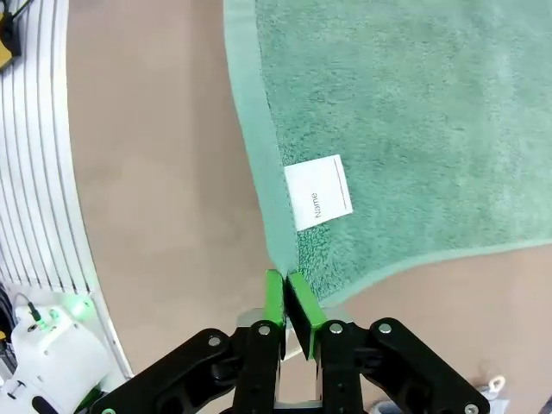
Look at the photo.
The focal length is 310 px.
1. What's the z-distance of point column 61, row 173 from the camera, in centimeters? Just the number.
35.1
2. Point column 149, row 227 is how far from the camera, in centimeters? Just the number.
21.6
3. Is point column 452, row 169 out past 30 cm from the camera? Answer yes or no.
No.
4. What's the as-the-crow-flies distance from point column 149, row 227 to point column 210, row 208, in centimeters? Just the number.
5.0
